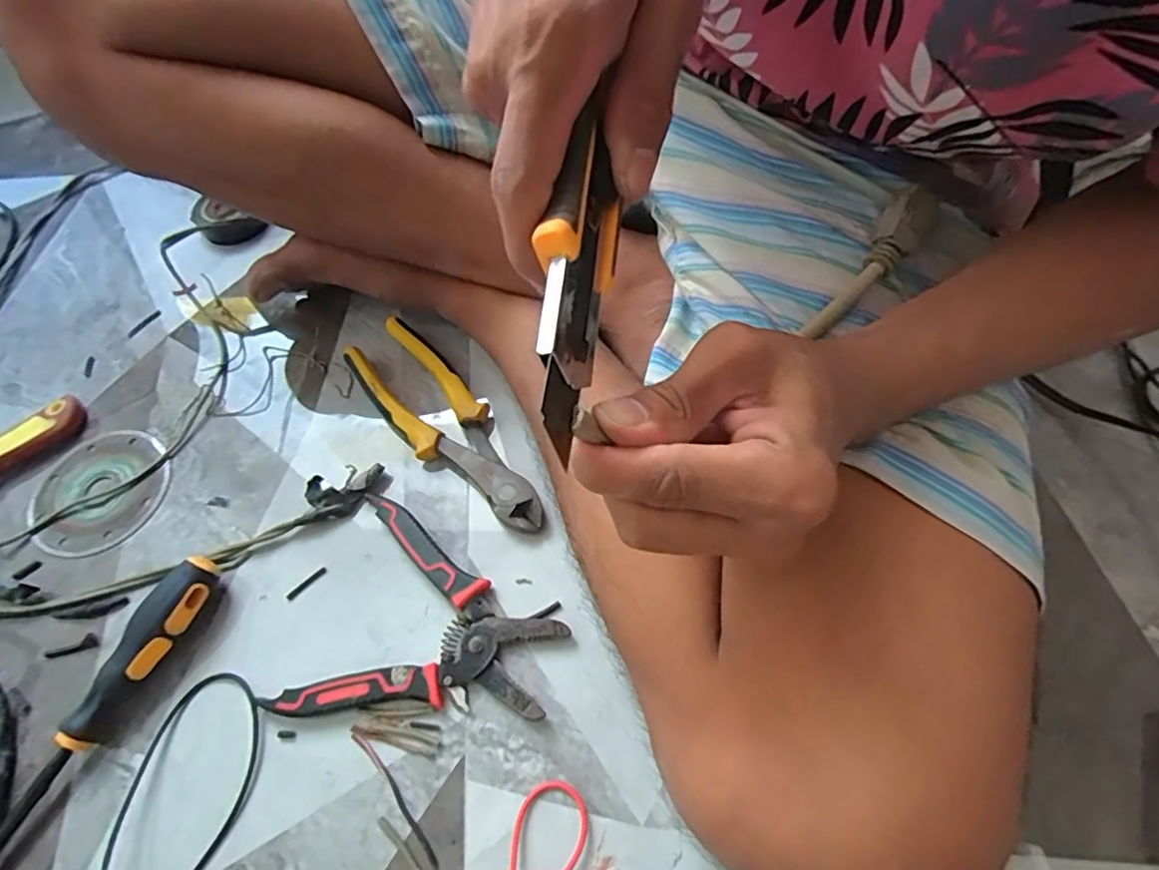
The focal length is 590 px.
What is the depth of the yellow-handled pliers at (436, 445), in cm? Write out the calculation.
Edges: (355, 346), (528, 533)
Real span across the view ≈ 17.7 cm
Span in the image = √((528 − 355)² + (533 − 346)²) = 255 px
Depth = focal length × real span / span in the image = 590 × 17.7 / 255 = 41.0 cm
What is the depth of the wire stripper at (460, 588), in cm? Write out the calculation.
Edges: (264, 707), (541, 709)
Real span across the view ≈ 16.3 cm
Span in the image = √((541 − 264)² + (709 − 707)²) = 277 px
Depth = focal length × real span / span in the image = 590 × 16.3 / 277 = 34.7 cm
